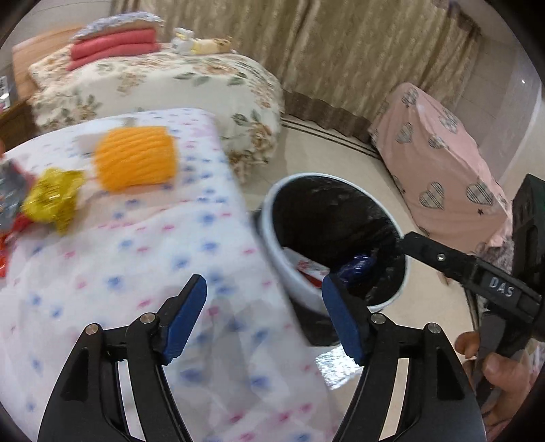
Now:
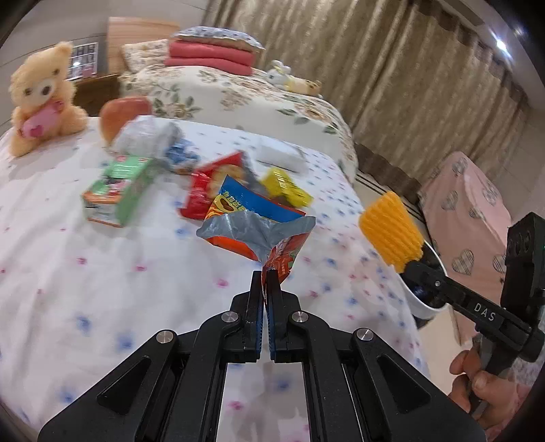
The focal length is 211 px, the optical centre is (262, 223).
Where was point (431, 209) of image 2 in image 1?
[386, 145]
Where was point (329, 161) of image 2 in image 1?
[195, 114]
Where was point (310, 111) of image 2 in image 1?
[212, 68]
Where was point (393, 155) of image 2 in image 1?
[333, 96]
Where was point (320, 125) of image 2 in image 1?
[222, 79]
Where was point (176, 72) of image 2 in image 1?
[77, 74]
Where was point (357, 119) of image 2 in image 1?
[286, 66]
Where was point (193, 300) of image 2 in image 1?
out of view
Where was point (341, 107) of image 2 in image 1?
[265, 59]
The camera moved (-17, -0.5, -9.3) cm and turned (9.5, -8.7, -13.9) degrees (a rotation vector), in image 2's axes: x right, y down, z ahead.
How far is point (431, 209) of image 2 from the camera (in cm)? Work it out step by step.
In image 1: (386, 145)
Lens distortion: too large to triangulate
Depth by eye ≈ 147.5 cm
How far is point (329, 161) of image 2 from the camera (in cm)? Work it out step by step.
In image 1: (195, 114)
Lens distortion: too large to triangulate
Depth by eye ≈ 42.7 cm
